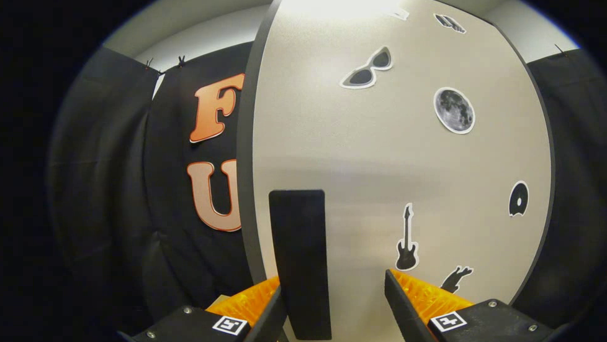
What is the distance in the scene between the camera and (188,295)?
70.4cm

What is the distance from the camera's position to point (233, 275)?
2.102 ft

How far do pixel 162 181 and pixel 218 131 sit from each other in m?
0.374

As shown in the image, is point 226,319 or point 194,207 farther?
point 194,207

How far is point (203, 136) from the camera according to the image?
673 mm

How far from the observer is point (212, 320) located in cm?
6.5

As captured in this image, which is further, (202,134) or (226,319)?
(202,134)

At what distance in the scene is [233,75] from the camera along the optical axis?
67.6 cm

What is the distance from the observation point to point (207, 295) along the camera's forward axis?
0.679 m

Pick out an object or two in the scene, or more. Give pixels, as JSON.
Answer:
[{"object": "shoe cabinet door", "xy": [430, 170]}, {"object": "black booth cloth", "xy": [120, 194]}]

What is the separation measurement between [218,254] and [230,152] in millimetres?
424

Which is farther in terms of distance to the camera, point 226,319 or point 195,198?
point 195,198

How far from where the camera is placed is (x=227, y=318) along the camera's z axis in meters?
0.069

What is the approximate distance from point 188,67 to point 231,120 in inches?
21.59

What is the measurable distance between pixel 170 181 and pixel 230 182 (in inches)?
12.85

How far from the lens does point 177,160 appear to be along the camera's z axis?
0.705 meters

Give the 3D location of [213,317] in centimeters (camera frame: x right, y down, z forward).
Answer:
(-5.0, 8.0, 6.8)

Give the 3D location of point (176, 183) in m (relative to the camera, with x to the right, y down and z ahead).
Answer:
(-0.512, 0.040, 0.701)
